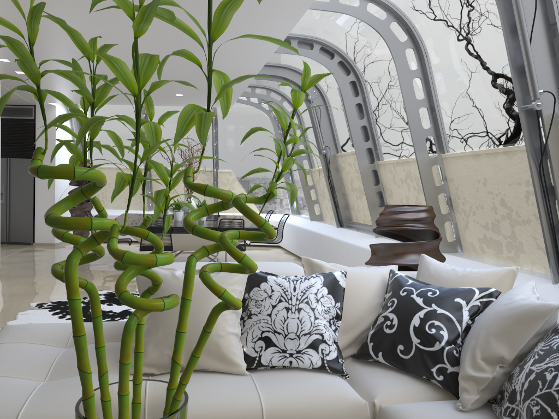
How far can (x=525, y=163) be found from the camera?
3739mm

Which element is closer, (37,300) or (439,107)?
(439,107)

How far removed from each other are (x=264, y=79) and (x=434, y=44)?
3485mm

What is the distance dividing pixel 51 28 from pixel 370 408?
478cm

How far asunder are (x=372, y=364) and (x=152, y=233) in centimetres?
173

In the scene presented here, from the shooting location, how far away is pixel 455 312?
2264 mm

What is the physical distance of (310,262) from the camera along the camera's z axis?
8.90 ft

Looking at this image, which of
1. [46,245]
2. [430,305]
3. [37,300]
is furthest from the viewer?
[46,245]

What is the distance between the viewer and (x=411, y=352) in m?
2.24

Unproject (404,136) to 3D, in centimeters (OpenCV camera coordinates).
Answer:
(145, -84, 559)

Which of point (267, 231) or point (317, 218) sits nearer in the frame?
point (267, 231)

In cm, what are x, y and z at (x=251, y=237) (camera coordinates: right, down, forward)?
(-5, 5, 85)

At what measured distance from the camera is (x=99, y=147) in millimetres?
1105

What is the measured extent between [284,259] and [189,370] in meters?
8.28

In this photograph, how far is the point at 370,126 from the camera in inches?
249

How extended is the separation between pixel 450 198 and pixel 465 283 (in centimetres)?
257

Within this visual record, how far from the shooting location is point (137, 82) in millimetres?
683

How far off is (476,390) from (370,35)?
437cm

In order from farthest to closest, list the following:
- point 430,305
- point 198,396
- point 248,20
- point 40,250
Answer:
point 40,250 > point 248,20 > point 430,305 > point 198,396

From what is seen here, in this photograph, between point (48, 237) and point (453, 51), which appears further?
point (48, 237)

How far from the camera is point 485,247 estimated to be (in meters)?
4.56

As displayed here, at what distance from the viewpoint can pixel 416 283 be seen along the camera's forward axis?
2474mm

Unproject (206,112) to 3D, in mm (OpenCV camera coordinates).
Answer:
(-129, -172, 855)
